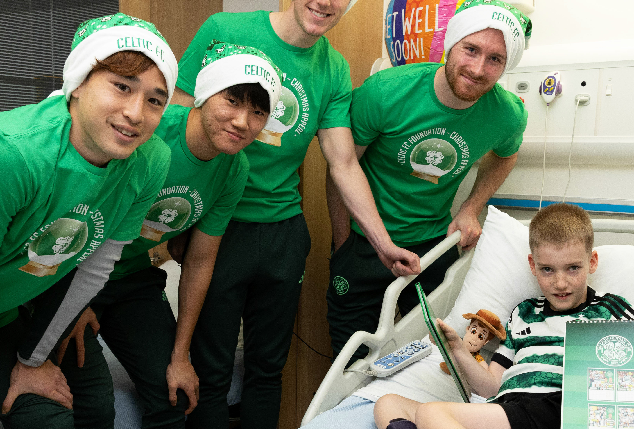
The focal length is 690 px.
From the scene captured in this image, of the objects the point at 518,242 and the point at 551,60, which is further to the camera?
the point at 551,60

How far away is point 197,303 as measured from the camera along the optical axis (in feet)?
6.54

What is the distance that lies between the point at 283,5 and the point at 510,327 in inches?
59.1

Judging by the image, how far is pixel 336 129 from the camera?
7.47 feet

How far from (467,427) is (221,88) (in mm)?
995

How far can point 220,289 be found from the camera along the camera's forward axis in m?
2.10

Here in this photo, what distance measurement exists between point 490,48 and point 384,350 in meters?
0.94

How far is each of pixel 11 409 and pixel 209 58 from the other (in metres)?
1.00

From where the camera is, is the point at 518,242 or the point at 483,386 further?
the point at 518,242

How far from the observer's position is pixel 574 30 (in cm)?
271

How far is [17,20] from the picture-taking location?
322cm

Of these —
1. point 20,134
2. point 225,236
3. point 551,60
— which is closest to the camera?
point 20,134

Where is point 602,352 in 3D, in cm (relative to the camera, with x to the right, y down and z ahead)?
(61, 29, 151)

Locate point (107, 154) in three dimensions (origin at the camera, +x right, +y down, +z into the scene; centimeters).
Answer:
(-44, -13, 145)

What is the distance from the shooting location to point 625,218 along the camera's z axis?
2533 mm

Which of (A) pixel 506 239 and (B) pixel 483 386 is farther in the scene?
(A) pixel 506 239

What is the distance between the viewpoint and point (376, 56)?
3.07 metres

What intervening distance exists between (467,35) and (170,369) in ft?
4.25

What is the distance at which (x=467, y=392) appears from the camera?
1.79 meters

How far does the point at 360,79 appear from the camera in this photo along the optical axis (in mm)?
2967

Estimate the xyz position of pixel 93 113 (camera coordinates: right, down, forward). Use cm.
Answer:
(-46, -21, 141)

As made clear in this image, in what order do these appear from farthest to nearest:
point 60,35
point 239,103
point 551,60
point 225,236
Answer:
1. point 60,35
2. point 551,60
3. point 225,236
4. point 239,103

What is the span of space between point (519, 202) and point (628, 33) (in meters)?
0.71
